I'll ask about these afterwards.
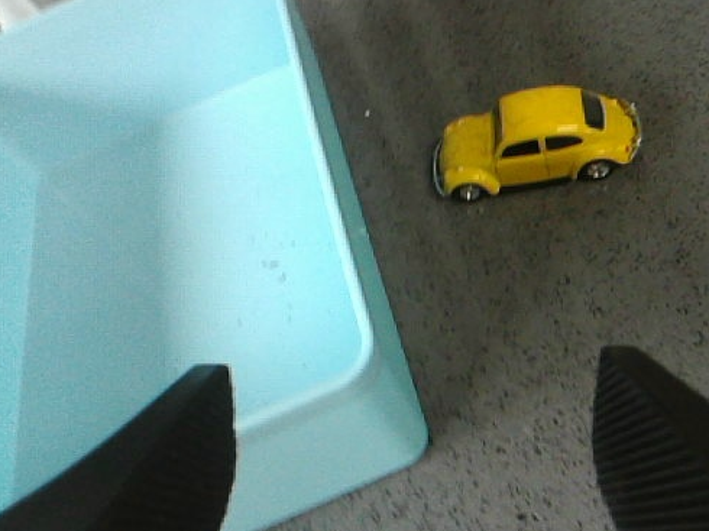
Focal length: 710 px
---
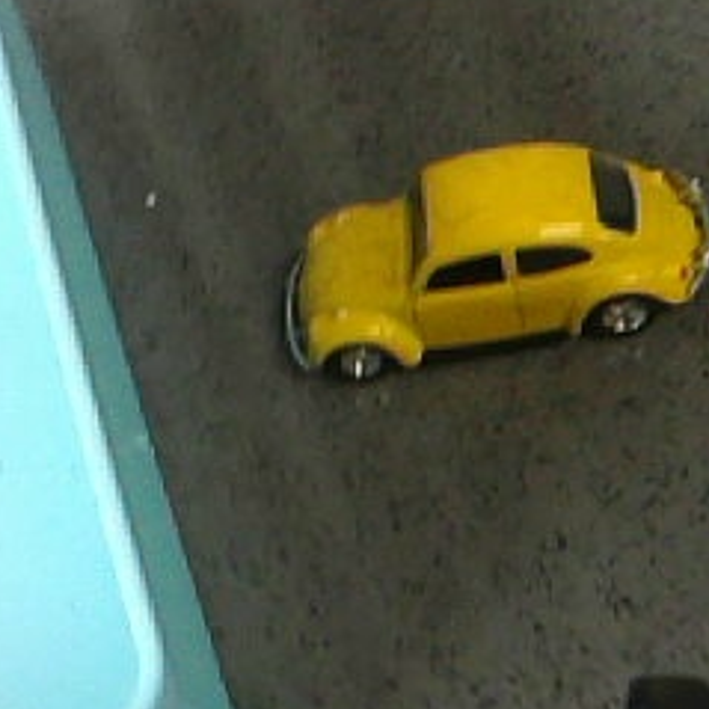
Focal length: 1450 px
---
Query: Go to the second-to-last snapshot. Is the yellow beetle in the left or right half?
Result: right
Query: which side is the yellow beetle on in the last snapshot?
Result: right
